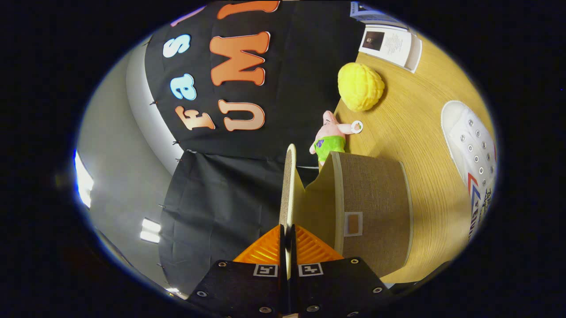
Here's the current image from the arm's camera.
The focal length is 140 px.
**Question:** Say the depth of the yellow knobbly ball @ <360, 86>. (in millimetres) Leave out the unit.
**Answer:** 277

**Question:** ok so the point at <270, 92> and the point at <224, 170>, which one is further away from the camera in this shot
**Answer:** point at <224, 170>

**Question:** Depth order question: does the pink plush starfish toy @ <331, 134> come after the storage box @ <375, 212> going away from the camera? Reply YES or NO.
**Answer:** YES

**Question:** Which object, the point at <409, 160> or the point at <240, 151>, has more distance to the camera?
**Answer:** point at <240, 151>

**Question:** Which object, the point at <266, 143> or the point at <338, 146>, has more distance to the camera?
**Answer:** point at <266, 143>

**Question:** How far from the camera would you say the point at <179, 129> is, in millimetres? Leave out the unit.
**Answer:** 1103

